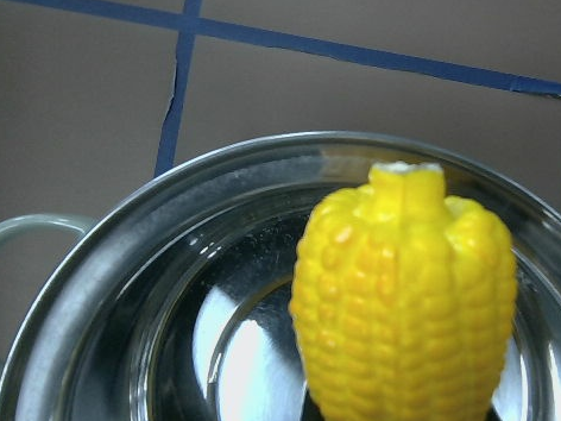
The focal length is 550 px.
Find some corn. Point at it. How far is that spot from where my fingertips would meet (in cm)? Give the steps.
Where the fingertips would meet: at (391, 406), depth: about 16.0 cm
Corn: at (404, 283), depth: about 11.4 cm
Ahead = object depth - fingertip depth = 11.4 - 16.0 = -4.6 cm
Right of the fingertips: about -0.1 cm
Down from the fingertips: about -4.2 cm
Straight-line distance = sqrt(ahead^2 + right^2 + down^2) = sqrt((-4.6)^2 + (-0.1)^2 + (-4.2)^2) = 6.2 cm
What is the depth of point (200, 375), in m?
0.27
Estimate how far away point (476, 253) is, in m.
0.12
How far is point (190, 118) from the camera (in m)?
0.32
